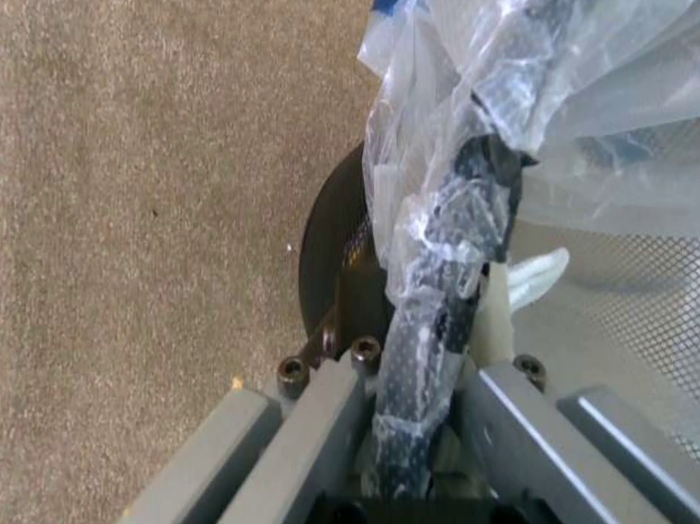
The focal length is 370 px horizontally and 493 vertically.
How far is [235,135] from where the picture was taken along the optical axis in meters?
0.337

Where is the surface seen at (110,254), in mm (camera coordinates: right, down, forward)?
(-197, -5, 296)

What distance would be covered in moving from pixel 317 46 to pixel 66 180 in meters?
0.240

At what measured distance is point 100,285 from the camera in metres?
0.294

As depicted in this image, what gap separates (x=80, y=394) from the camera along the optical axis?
0.950ft

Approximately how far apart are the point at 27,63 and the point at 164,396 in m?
0.221

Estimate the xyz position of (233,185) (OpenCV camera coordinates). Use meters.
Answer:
(-0.109, -0.054, 0.338)

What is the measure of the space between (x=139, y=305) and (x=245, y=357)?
0.098m

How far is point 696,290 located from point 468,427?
188mm

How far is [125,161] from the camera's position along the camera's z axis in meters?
0.299

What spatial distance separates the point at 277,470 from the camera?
0.221ft

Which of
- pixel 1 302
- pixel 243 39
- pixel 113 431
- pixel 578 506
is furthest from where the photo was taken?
pixel 243 39

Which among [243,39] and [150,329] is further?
[243,39]

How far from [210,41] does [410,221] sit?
300mm

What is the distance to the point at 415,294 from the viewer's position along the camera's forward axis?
0.313 ft

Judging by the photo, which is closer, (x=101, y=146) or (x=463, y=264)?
(x=463, y=264)

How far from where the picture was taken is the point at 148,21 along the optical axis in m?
0.304

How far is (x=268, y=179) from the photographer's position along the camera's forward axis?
352 millimetres

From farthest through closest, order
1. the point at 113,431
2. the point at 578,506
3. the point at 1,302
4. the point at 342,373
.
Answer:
the point at 113,431
the point at 1,302
the point at 342,373
the point at 578,506

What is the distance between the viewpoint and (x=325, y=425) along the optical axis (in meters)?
0.078

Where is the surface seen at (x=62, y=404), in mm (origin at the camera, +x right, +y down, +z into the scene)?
(-228, 85, 284)

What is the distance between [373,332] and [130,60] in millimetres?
298
